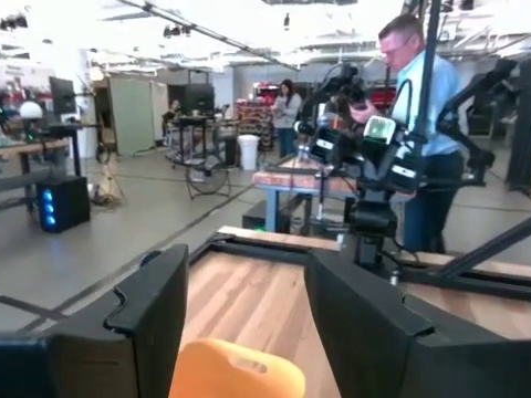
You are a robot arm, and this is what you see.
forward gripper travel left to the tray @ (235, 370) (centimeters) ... 22.6
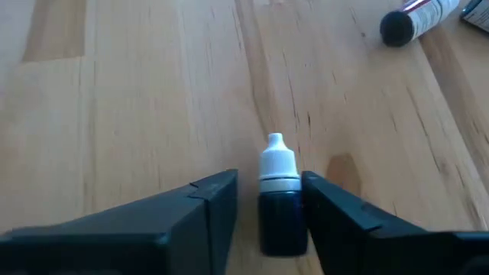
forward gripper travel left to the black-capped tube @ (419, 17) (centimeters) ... 3.7
